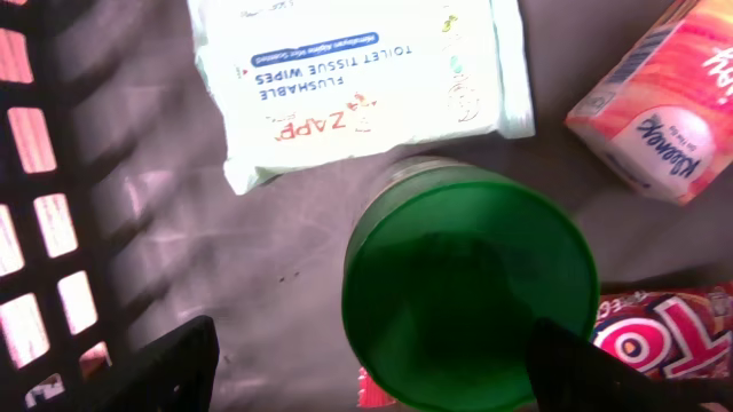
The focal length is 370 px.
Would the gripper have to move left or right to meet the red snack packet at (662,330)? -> right
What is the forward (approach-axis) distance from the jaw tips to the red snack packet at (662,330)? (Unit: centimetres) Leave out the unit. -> 4.8
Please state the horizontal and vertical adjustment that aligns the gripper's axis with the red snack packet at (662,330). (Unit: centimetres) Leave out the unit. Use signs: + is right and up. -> (12.6, -4.5)
